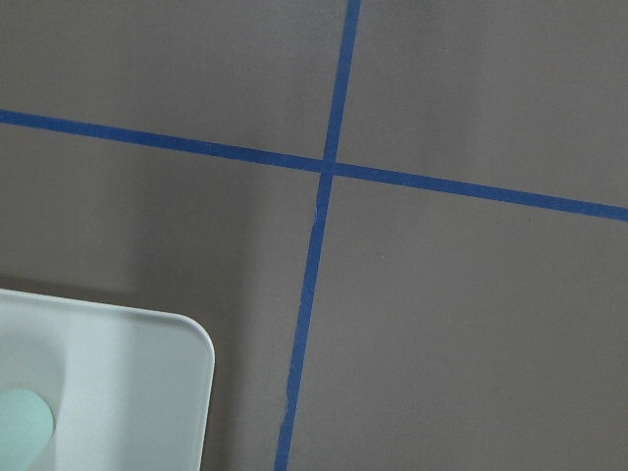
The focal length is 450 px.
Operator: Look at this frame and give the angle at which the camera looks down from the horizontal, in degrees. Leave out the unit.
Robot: 88
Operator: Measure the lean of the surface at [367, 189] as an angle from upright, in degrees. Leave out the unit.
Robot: 90
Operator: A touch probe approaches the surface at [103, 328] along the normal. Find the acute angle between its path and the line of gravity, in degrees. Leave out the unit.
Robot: 1
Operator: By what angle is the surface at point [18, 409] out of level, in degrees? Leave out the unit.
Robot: 14
